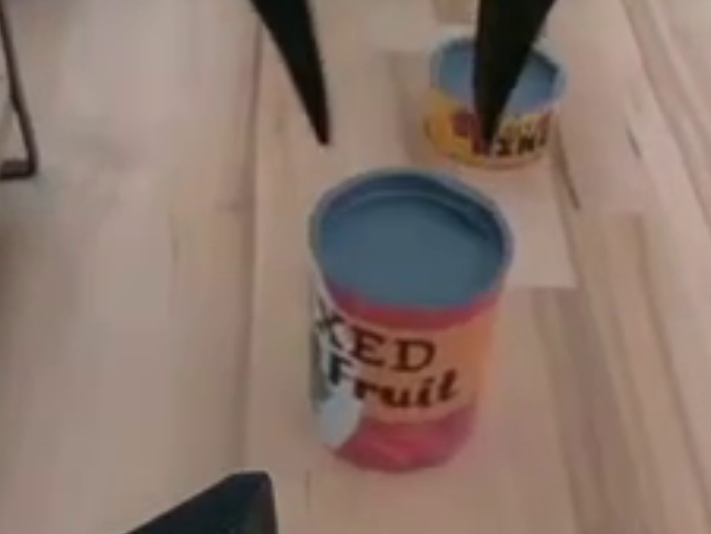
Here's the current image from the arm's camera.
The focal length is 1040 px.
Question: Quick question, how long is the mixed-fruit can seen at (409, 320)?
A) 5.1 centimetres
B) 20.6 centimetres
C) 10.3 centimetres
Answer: C

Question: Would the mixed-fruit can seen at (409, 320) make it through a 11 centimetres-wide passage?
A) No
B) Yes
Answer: B

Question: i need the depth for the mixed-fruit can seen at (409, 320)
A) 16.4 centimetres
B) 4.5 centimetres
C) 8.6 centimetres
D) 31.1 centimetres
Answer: D

